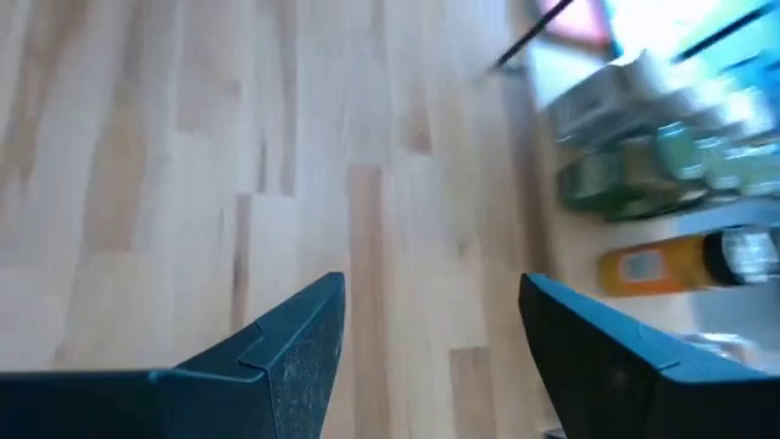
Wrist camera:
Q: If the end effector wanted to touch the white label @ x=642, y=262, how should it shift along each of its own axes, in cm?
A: right 20.1 / down 9.7 / forward 21.1
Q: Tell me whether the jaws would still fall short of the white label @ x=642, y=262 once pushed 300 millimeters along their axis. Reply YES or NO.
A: NO
